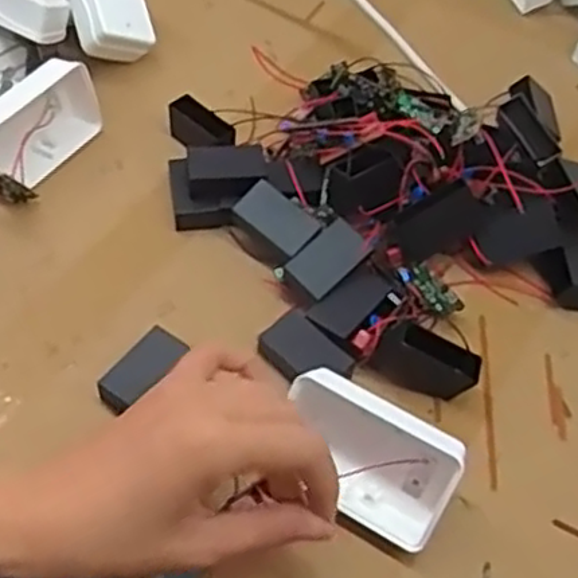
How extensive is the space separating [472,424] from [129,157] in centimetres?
28.3

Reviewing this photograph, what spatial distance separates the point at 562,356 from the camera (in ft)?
1.617

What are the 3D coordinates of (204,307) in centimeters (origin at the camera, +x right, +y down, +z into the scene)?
(-5.0, 1.1, 49.1)

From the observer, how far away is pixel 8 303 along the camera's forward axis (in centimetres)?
48.5

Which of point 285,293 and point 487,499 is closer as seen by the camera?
point 487,499

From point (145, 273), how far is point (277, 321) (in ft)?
0.294

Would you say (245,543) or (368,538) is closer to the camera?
(245,543)

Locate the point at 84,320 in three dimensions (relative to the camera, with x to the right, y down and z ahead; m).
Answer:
(-0.119, 0.018, 0.481)

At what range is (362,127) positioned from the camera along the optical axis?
0.526 metres

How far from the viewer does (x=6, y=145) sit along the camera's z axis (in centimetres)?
49.9

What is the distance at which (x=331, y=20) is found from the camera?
2.209 ft

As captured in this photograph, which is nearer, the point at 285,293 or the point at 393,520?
the point at 393,520

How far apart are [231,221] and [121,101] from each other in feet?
0.467

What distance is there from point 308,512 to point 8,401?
187 millimetres

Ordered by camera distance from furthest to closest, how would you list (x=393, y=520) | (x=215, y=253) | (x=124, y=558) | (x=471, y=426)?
(x=215, y=253), (x=471, y=426), (x=393, y=520), (x=124, y=558)

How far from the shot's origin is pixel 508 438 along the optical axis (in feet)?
1.511

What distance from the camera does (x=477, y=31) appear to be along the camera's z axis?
0.676m

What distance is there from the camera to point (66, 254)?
511 millimetres

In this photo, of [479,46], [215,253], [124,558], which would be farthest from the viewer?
[479,46]

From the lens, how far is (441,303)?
0.496 m

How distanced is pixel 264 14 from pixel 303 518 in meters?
0.453

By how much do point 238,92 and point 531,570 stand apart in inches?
14.78

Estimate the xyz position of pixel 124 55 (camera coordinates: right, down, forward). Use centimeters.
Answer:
(-12.1, -17.2, 60.8)
